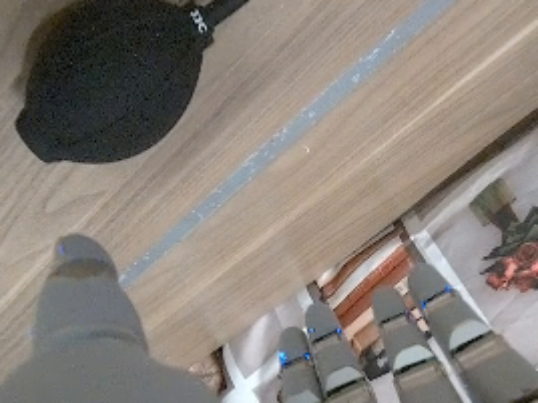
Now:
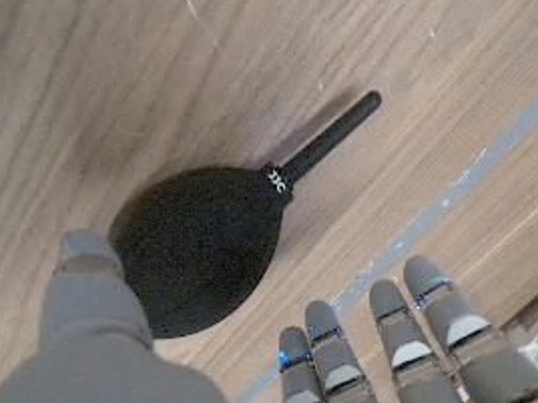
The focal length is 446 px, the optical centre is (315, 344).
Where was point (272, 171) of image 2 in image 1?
[194, 9]
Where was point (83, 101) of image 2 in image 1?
out of view
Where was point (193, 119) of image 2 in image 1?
out of view
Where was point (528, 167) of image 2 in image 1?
[432, 56]
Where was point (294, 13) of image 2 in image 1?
out of view
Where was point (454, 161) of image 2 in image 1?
[366, 36]
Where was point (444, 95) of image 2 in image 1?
out of view
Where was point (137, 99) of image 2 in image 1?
out of view
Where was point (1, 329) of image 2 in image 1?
out of view
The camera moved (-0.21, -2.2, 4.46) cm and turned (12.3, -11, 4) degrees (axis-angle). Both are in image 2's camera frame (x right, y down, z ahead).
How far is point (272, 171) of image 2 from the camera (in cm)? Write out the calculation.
In image 1: (194, 9)
Lens distortion: small, but non-square pixels can throw off triangulation
Depth by eye ≈ 17.5 cm
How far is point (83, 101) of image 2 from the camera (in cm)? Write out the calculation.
In image 1: out of view, so can't triangulate
Depth by eye ≈ 15.1 cm
